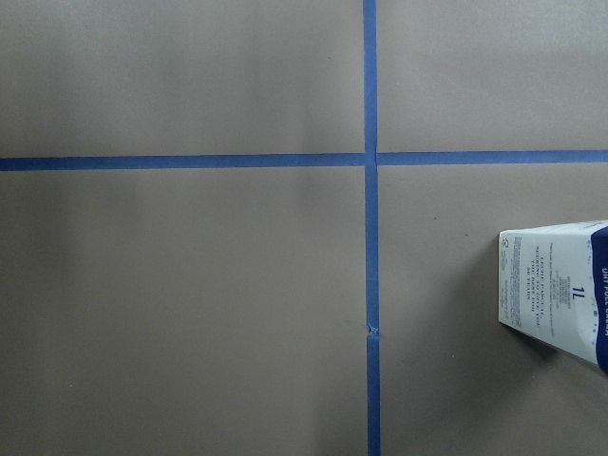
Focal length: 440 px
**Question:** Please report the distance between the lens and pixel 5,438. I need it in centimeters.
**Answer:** Approx. 34.3 centimetres

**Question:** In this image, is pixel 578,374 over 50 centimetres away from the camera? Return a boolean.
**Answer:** False

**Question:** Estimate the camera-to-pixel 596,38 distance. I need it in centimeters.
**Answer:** Approx. 33.7 centimetres

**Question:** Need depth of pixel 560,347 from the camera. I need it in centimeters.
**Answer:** Approx. 25.9 centimetres

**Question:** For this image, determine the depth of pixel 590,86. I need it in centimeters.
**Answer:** Approx. 33.7 centimetres

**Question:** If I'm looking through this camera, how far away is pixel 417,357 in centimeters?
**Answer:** Approx. 34.1 centimetres

